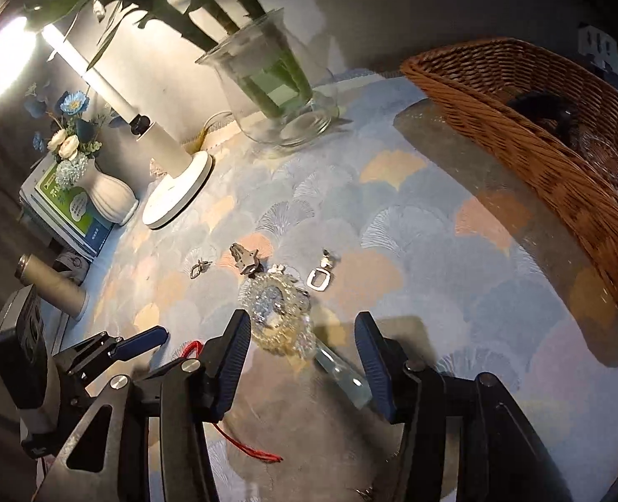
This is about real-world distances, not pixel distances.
**Question:** Point (230, 156) from point (489, 370), distance? Roughly is fine.
**Answer:** Approx. 39 centimetres.

**Question:** Give me the difference in range between point (230, 156) and point (198, 285), the first being farther. Roughly is fine.
**Answer:** Approx. 13 centimetres.

**Question:** Tell me the distance from the viewpoint to point (523, 260). Roughly is fine.
**Answer:** Approx. 11 centimetres.

**Question:** Find which of point (105, 116) and point (269, 122) lies farther from the camera.
**Answer:** Point (105, 116).

**Question:** Out of point (177, 104) and point (489, 370), which one is the farther away?
**Answer:** Point (177, 104).

**Question:** Estimate, in the real 3D scene, the distance from point (523, 260) to point (198, 285). Roughly is fine.
**Answer:** Approx. 26 centimetres.

